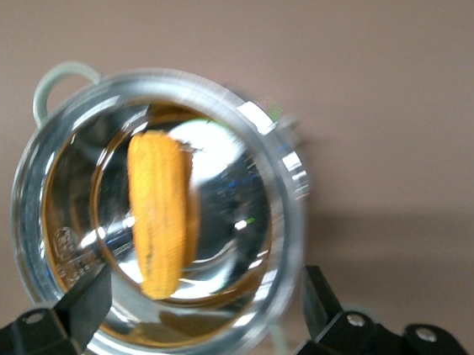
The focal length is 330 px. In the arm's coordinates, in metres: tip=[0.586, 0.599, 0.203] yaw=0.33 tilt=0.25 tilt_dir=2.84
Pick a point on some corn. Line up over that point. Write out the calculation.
Corn: pixel (158, 172)
Going straight down, the gripper lands at: (252, 219)
Offset right in the picture ~ -0.074 m
Offset up in the picture ~ 0.049 m
Picture right, in the arm's axes = (cos(yaw), sin(yaw)) = (cos(0.33), sin(0.33)) = (0.946, 0.324)
Picture up, in the arm's axes = (-sin(yaw), cos(yaw)) = (-0.324, 0.946)
Move = offset right * picture right + offset up * picture up = -0.074 * (0.946, 0.324) + 0.049 * (-0.324, 0.946) = (-0.086, 0.022) m
Goal = tip + move = (0.586, 0.599) + (-0.086, 0.022) = (0.500, 0.621) m
Length of the move = sqrt((-0.086)**2 + 0.022**2) = 0.089 m
Lined up to begin with (within 0.02 m)? 0.089 >= 0.02, so no
